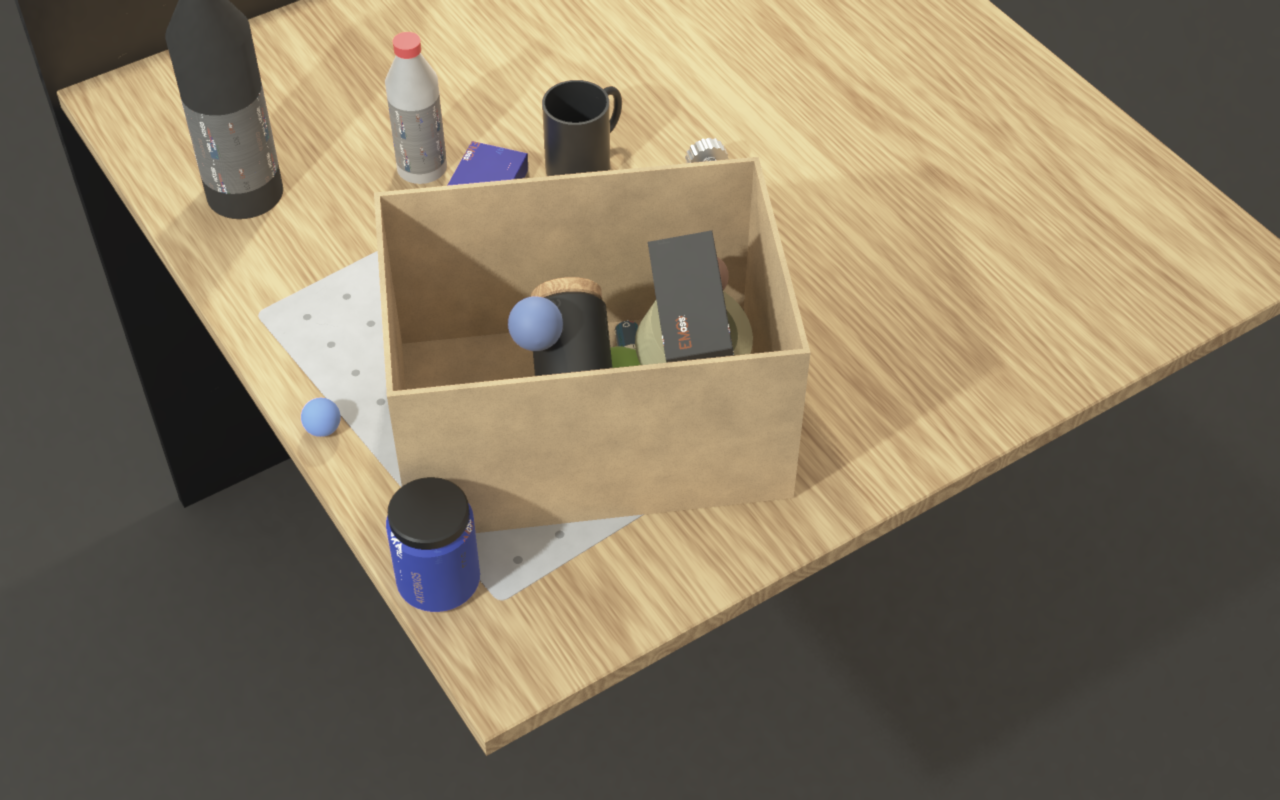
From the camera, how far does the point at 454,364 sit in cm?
188.0

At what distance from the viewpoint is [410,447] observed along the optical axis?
5.344ft

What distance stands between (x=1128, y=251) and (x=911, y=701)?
0.867 meters

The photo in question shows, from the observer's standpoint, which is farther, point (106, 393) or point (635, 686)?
point (106, 393)

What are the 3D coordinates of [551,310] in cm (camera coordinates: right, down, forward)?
(-8.4, -8.4, 168.3)

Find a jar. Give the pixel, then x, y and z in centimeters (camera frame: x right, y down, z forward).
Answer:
(433, 544), at (-18.6, 13.0, 160.2)

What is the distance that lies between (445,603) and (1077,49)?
2.315 m

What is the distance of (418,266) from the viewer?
1.812 meters

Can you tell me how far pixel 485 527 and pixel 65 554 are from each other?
1261 mm

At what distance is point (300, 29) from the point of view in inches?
88.10

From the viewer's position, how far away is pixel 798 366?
1.617m

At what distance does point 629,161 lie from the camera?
2086mm

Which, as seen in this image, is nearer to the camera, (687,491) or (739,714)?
(687,491)

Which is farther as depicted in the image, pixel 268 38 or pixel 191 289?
pixel 268 38

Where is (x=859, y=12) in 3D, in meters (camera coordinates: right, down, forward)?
(0.279, -0.492, 2.263)

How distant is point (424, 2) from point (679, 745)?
1.090 metres

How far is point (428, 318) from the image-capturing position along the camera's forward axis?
1.874 metres

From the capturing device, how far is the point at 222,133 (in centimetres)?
192.3

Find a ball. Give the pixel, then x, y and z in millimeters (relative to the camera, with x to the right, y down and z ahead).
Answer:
[320, 417], at (-322, 18, 1794)
